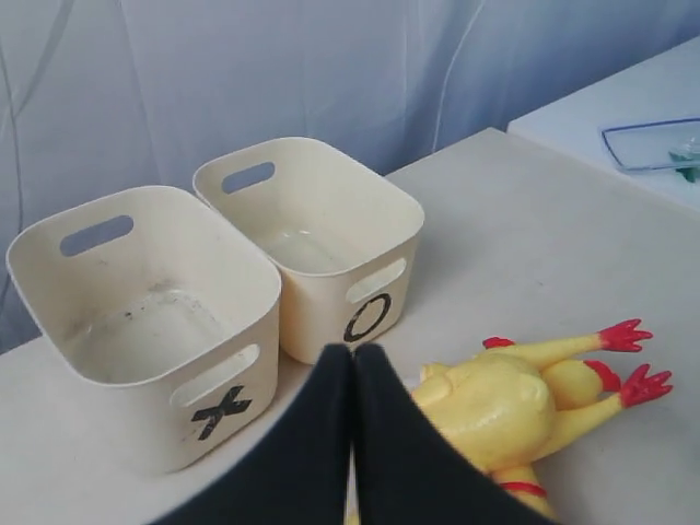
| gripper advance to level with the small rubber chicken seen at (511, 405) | 22 centimetres |
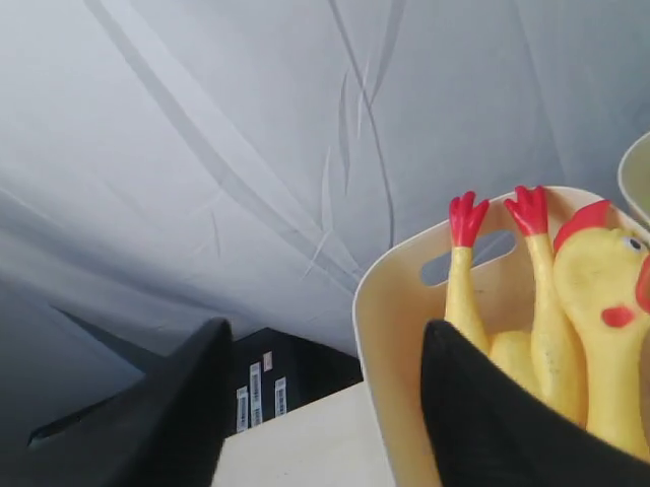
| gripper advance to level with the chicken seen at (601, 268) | 15 centimetres |
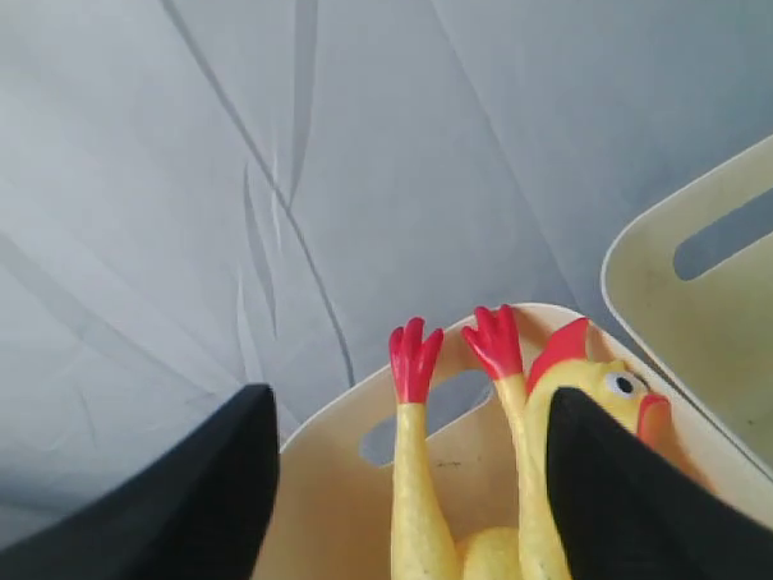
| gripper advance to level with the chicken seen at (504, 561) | 10 centimetres |
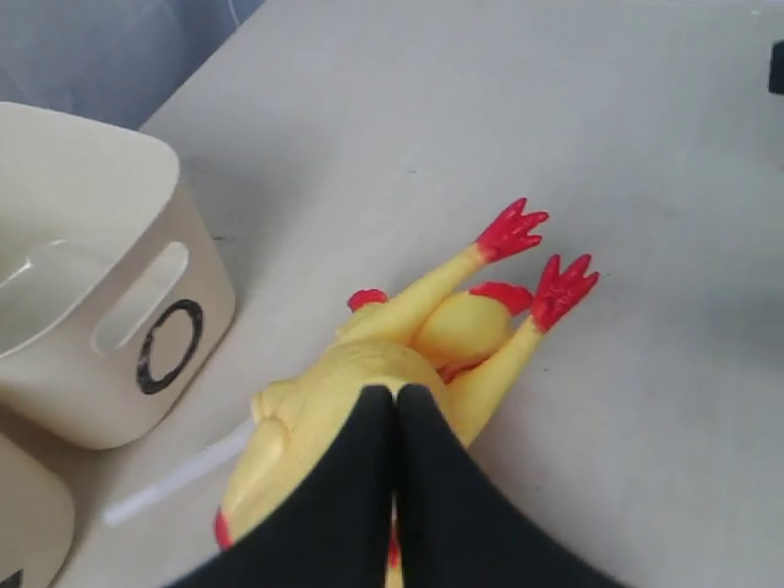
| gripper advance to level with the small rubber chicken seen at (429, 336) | 18 centimetres |
